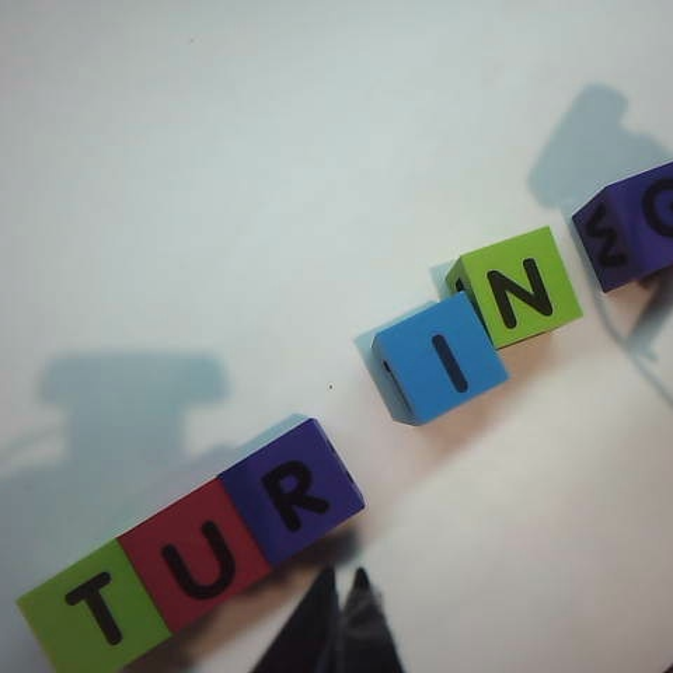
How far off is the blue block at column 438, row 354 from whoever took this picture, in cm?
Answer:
around 31.3 cm
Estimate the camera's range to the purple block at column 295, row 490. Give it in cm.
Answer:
around 29.8 cm
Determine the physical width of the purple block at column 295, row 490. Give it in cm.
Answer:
around 5.2 cm
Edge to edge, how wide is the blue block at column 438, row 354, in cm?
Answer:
around 5.1 cm
